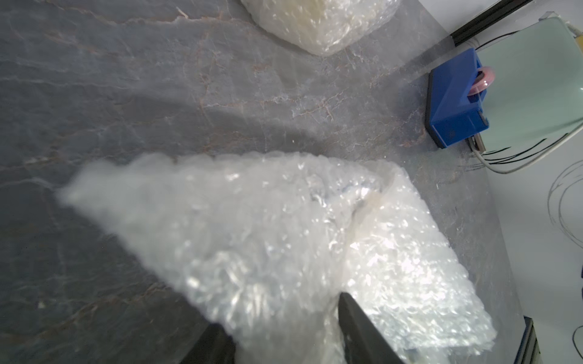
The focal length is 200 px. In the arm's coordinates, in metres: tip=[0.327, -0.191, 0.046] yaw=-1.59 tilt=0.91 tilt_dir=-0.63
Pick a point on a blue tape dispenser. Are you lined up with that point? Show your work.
Blue tape dispenser: at (455, 98)
Spot straight below the gripper: (252, 283)
Gap right in the picture ≈ 0.310 m
Gap up in the picture ≈ 0.219 m
Picture right, in the arm's axes = (cos(yaw), sin(yaw)) = (cos(-1.59), sin(-1.59)) = (-0.019, -1.000)
Picture up, in the arm's axes = (-sin(yaw), cos(yaw)) = (1.000, -0.019)
Move = gap right × picture right + gap up × picture up = 0.310 × (-0.019, -1.000) + 0.219 × (1.000, -0.019) = (0.213, -0.314) m
Target = tip + move = (0.327, -0.191) + (0.213, -0.314) = (0.540, -0.505) m
Distance to move = √(0.213² + (-0.314)²) = 0.379 m
Lined up (within 0.02 m)? 0.379 ≥ 0.02, so no
